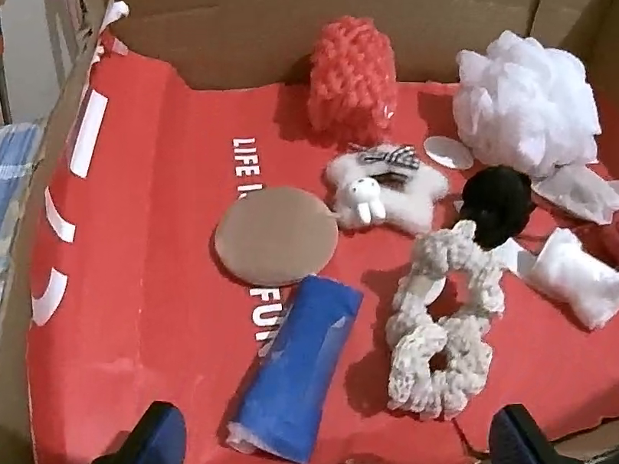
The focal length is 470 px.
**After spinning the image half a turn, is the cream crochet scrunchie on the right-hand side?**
No

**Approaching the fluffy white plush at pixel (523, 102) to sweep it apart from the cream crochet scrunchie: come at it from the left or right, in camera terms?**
Left

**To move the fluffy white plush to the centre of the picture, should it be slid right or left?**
Left

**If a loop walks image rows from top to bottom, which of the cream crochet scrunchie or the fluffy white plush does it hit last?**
The cream crochet scrunchie

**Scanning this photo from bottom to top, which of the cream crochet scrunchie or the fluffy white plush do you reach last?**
The fluffy white plush

